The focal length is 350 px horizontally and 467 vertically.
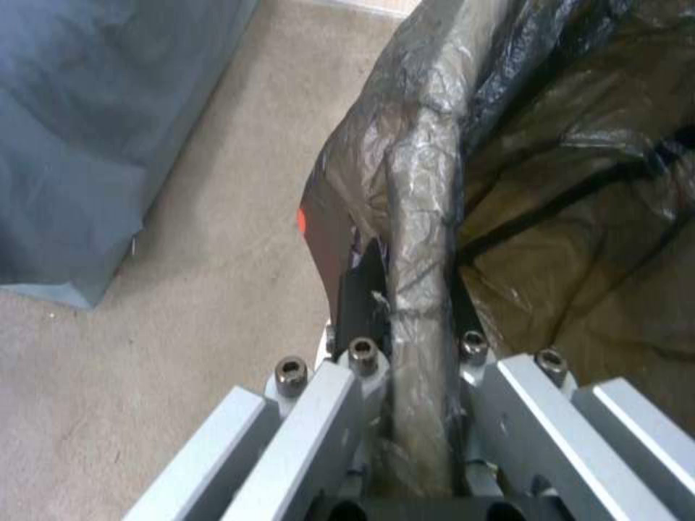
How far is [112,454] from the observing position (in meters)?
0.47

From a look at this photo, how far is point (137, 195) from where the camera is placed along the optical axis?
1.483 ft

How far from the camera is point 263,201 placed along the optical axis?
656 mm

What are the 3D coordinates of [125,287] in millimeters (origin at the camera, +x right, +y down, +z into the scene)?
(-358, 29, 569)

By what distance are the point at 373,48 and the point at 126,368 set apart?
742mm

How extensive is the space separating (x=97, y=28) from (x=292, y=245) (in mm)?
338

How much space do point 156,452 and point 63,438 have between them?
0.13m

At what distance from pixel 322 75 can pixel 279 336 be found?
503mm

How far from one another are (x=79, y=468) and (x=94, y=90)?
360mm

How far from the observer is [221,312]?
55.9 cm

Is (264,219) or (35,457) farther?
(264,219)

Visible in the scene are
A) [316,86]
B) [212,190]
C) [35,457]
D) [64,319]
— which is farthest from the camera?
[316,86]

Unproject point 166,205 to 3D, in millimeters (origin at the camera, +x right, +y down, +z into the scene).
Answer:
(-330, -79, 645)

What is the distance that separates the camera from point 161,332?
54.0 centimetres

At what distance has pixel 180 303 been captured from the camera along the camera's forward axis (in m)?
0.56

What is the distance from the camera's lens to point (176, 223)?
0.63 meters

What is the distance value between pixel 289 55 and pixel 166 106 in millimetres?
392

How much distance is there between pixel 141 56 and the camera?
48.1cm

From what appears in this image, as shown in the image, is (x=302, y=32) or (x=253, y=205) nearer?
(x=253, y=205)

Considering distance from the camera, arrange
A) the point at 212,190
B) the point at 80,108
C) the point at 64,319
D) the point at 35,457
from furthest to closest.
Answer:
1. the point at 212,190
2. the point at 64,319
3. the point at 35,457
4. the point at 80,108

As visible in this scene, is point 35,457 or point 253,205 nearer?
point 35,457

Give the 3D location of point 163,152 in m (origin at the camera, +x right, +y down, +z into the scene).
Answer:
(-0.300, -0.138, 0.579)

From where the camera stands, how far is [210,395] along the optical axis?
50.3 cm
